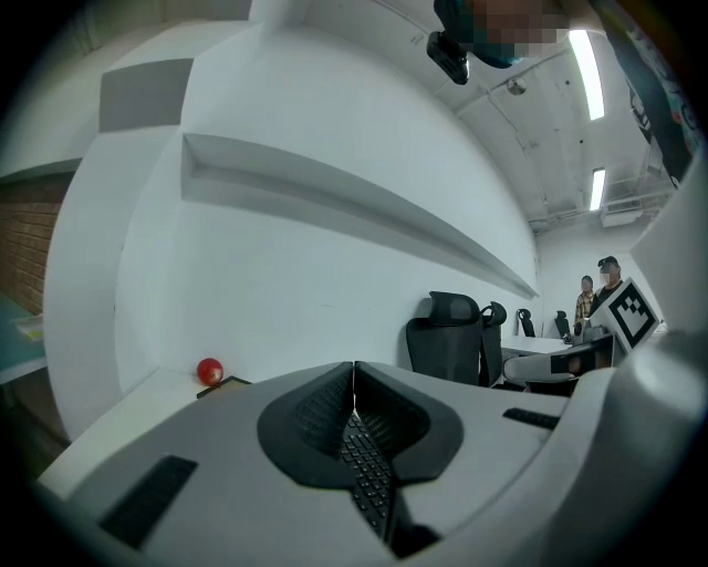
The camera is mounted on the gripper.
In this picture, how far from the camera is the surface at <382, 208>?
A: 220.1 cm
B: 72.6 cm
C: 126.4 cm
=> B
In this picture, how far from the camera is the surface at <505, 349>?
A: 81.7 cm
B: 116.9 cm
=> B
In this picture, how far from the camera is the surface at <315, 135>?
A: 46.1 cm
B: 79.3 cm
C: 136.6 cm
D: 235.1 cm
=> A
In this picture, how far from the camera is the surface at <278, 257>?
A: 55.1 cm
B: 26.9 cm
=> A
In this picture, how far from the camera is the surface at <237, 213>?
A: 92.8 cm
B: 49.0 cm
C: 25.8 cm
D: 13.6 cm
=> B
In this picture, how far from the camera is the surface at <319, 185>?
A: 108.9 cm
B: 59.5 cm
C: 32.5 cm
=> B
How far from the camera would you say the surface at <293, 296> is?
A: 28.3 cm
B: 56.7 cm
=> B
